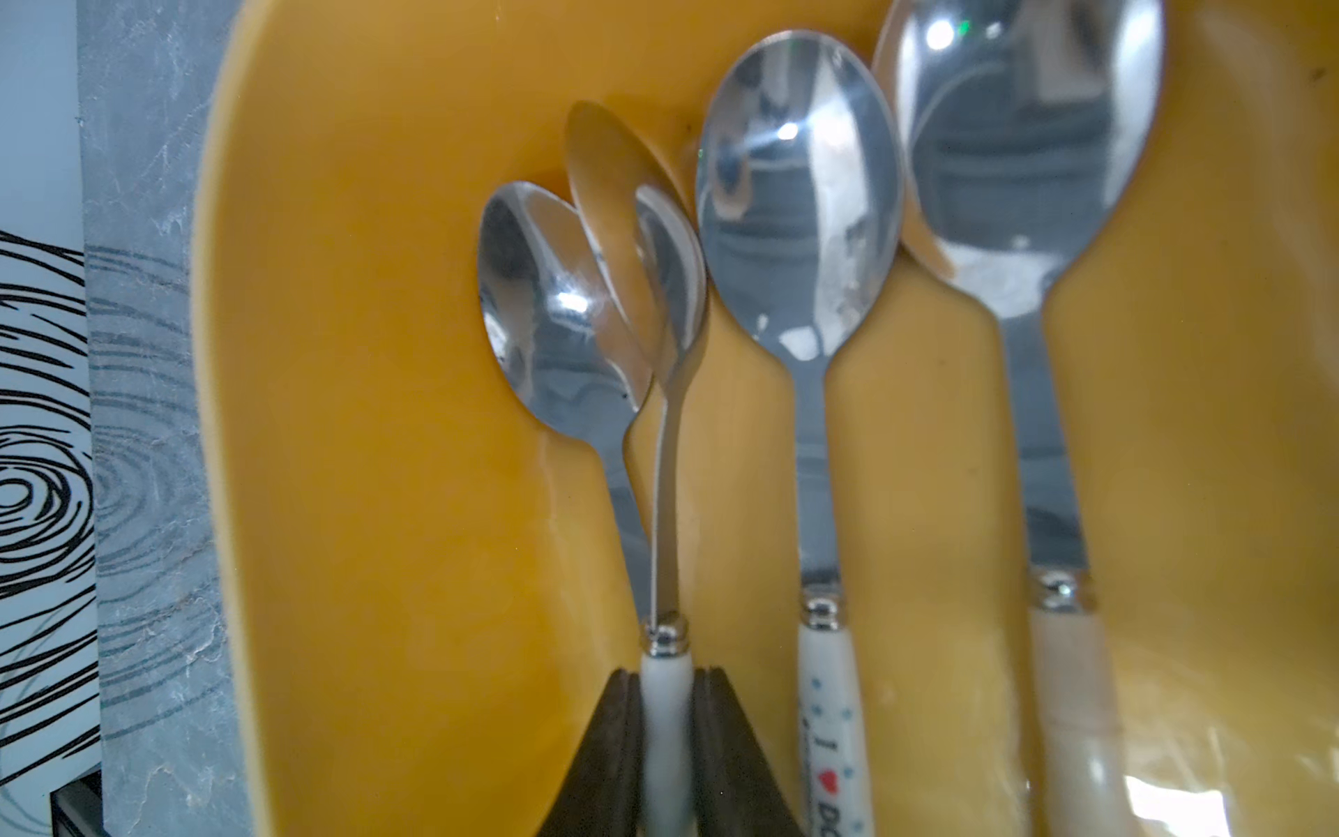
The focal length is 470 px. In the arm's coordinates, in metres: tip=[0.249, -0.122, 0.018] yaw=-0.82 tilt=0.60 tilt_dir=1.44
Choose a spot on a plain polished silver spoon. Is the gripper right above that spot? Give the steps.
Plain polished silver spoon: pixel (565, 347)
Going straight down, the gripper lands at: (689, 656)
Gap right in the picture ≈ -0.020 m
Gap up in the picture ≈ 0.065 m
Picture right, in the arm's axes = (cos(yaw), sin(yaw)) = (cos(-0.82), sin(-0.82)) = (0.682, -0.731)
Picture up, in the arm's axes = (-sin(yaw), cos(yaw)) = (0.731, 0.682)
Move = gap right × picture right + gap up × picture up = -0.020 × (0.682, -0.731) + 0.065 × (0.731, 0.682) = (0.034, 0.059) m
Target = tip + move = (0.249, -0.122) + (0.034, 0.059) = (0.283, -0.063) m
Distance to move = √(0.034² + 0.059²) = 0.068 m
Lined up (within 0.02 m)? 0.068 ≥ 0.02, so no
